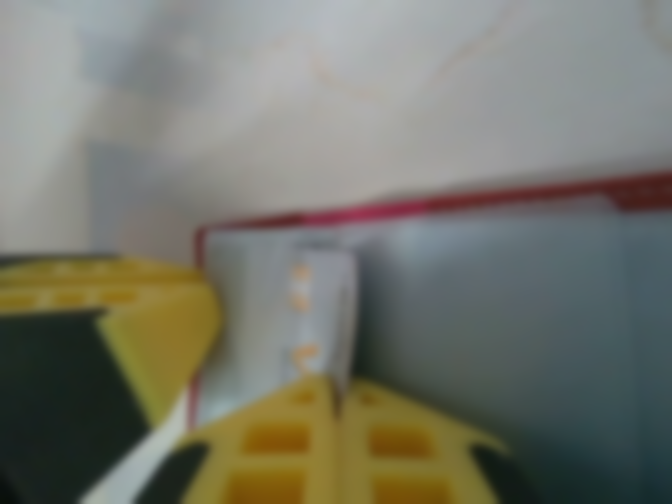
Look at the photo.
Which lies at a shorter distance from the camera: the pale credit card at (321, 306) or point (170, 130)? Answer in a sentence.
Of the pale credit card at (321, 306) and point (170, 130), the shallower in depth is the pale credit card at (321, 306).
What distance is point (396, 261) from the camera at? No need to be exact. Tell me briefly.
The distance between the lens and point (396, 261) is 10 cm.
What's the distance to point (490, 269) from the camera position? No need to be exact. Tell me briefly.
Measured from the camera, point (490, 269) is 8 cm away.
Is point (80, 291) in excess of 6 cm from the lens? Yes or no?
yes
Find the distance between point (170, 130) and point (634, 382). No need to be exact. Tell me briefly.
The distance from point (170, 130) to point (634, 382) is 18 cm.
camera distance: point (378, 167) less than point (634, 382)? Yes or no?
no
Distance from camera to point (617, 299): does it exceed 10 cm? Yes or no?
no
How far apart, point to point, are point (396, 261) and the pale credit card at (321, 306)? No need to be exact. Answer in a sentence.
Taking depth into account, point (396, 261) and the pale credit card at (321, 306) are 2 cm apart.
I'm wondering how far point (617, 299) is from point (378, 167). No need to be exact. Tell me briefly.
From point (378, 167) to point (617, 299) it is 6 cm.
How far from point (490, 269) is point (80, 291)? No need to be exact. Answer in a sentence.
The vector from point (80, 291) to point (490, 269) has a length of 11 cm.
